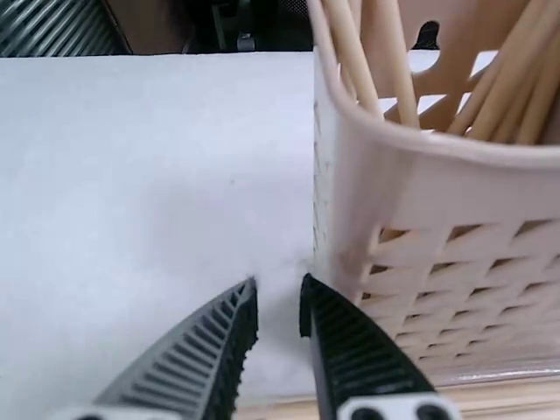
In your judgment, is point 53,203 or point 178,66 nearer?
point 53,203

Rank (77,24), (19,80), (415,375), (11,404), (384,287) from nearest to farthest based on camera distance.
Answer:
1. (415,375)
2. (384,287)
3. (11,404)
4. (19,80)
5. (77,24)

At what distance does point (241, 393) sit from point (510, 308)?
0.417ft

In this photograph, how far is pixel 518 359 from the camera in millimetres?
188

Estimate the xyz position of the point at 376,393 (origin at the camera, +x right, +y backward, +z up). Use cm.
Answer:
(2.0, -8.1, -3.7)

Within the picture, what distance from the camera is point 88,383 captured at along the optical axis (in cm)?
20.0

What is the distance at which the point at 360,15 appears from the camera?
0.110 metres

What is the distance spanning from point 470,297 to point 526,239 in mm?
37

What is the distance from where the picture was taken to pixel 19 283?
0.239 m

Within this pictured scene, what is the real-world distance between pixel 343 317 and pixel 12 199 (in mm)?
273

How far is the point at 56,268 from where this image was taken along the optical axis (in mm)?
245

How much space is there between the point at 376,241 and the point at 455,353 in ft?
0.348

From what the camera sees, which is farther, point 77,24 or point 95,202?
point 77,24

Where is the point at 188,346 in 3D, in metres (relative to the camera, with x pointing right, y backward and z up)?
(-0.022, -0.096, -0.033)

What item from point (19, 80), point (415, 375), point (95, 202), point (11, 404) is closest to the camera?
point (415, 375)

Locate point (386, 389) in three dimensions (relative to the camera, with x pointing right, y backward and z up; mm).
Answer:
(22, -81, -37)

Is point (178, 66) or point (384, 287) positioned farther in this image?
point (178, 66)

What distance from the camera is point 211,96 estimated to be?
0.350 m

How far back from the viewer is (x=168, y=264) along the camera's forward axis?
24.3cm

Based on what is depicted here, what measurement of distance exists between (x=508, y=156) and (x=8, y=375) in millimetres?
246

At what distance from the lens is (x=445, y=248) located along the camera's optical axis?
0.101 meters

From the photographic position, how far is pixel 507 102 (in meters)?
0.118
